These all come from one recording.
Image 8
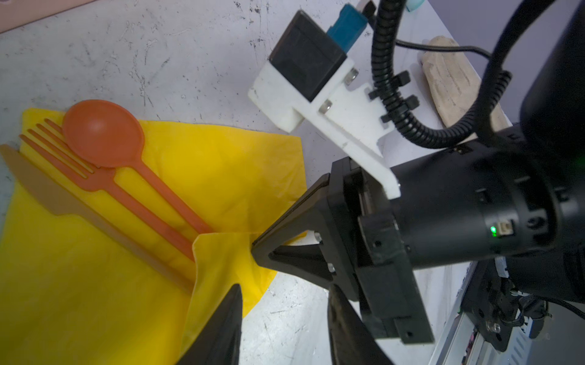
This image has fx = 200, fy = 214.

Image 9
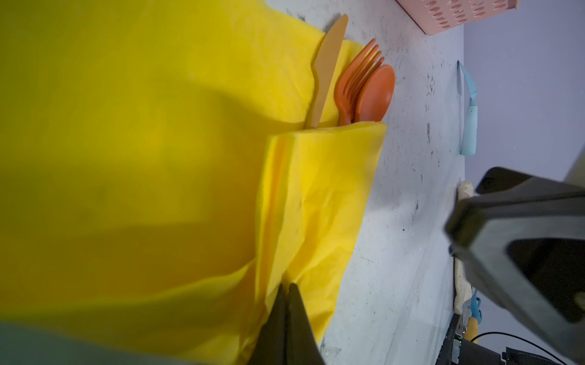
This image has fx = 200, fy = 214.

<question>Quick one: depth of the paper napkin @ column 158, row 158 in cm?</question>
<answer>~6.3 centimeters.</answer>
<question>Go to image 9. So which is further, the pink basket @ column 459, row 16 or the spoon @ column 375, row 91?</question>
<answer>The pink basket.</answer>
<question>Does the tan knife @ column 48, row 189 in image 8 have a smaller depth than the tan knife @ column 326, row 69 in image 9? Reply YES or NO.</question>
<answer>NO.</answer>
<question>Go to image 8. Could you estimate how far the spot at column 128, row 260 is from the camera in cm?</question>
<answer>~14.0 centimeters.</answer>
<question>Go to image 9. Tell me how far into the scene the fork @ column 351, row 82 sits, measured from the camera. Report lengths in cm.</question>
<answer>~12.3 centimeters.</answer>
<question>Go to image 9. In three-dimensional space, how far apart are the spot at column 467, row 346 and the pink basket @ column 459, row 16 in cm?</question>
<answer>~50.3 centimeters.</answer>
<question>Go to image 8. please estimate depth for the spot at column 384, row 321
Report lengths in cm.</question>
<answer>~9.6 centimeters.</answer>
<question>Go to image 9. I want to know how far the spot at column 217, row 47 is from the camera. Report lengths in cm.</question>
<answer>~7.3 centimeters.</answer>
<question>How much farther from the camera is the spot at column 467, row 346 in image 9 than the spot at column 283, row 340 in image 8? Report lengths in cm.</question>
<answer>21.2 centimeters.</answer>
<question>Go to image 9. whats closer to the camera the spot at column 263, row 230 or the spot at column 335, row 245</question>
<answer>The spot at column 263, row 230.</answer>
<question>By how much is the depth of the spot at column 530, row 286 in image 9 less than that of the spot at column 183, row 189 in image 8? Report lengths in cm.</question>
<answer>7.8 centimeters.</answer>
